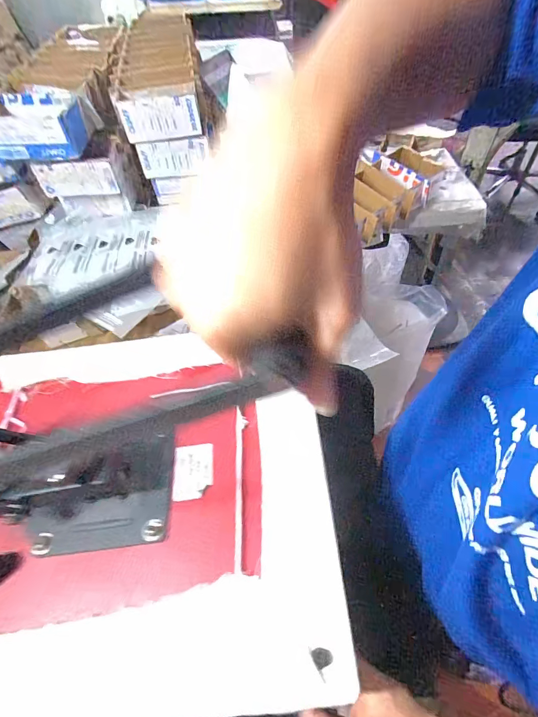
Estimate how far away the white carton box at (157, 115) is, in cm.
78.9
